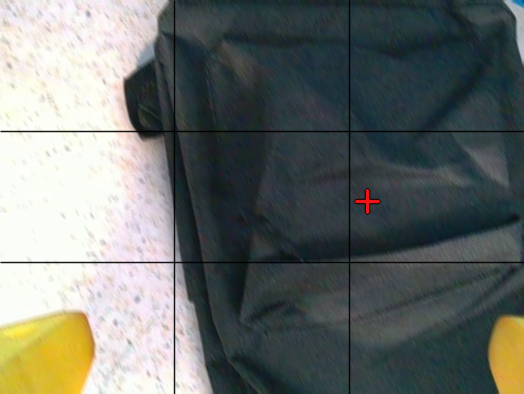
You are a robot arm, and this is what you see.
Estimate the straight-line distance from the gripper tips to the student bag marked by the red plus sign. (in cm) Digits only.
16.5

